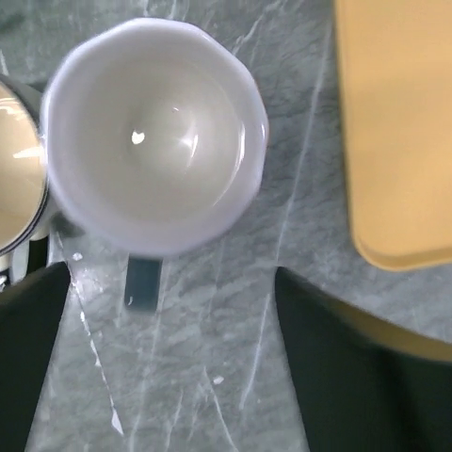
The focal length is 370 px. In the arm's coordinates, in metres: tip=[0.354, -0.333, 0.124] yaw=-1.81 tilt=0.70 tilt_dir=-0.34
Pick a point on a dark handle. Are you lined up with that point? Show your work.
Dark handle: pixel (141, 282)
Going straight down, the gripper lands at: (169, 265)
Gap right in the image ≈ -0.013 m
Gap up in the image ≈ -0.007 m
Image right, in the arm's axes = (cos(yaw), sin(yaw)) = (cos(-1.81), sin(-1.81)) = (-0.237, -0.972)
Image up, in the arm's axes = (-sin(yaw), cos(yaw)) = (0.972, -0.237)
Move = gap right × image right + gap up × image up = -0.013 × (-0.237, -0.972) + (-0.007) × (0.972, -0.237) = (-0.004, 0.014) m
Target = tip + move = (0.354, -0.333) + (-0.004, 0.014) = (0.350, -0.319) m
Distance to move = √((-0.004)² + 0.014²) = 0.015 m
Lined up (within 0.02 m)? 0.015 < 0.02, so yes
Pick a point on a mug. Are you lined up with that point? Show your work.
Mug: pixel (156, 141)
Going straight down, the gripper lands at: (169, 265)
Gap right in the image ≈ -0.005 m
Gap up in the image ≈ 0.055 m
Image right, in the arm's axes = (cos(yaw), sin(yaw)) = (cos(-1.81), sin(-1.81)) = (-0.237, -0.972)
Image up, in the arm's axes = (-sin(yaw), cos(yaw)) = (0.972, -0.237)
Move = gap right × image right + gap up × image up = -0.005 × (-0.237, -0.972) + 0.055 × (0.972, -0.237) = (0.055, -0.008) m
Target = tip + move = (0.354, -0.333) + (0.055, -0.008) = (0.409, -0.341) m
Distance to move = √(0.055² + (-0.008)²) = 0.056 m
Lined up (within 0.02 m)? 0.056 ≥ 0.02, so no
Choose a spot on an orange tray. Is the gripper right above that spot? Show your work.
Orange tray: pixel (412, 122)
Going straight down, the gripper lands at: (169, 265)
Gap right in the image ≈ 0.164 m
Gap up in the image ≈ 0.070 m
Image right, in the arm's axes = (cos(yaw), sin(yaw)) = (cos(-1.81), sin(-1.81)) = (-0.237, -0.972)
Image up, in the arm's axes = (-sin(yaw), cos(yaw)) = (0.972, -0.237)
Move = gap right × image right + gap up × image up = 0.164 × (-0.237, -0.972) + 0.070 × (0.972, -0.237) = (0.029, -0.176) m
Target = tip + move = (0.354, -0.333) + (0.029, -0.176) = (0.383, -0.509) m
Distance to move = √(0.029² + (-0.176)²) = 0.178 m
Lined up (within 0.02 m)? 0.178 ≥ 0.02, so no
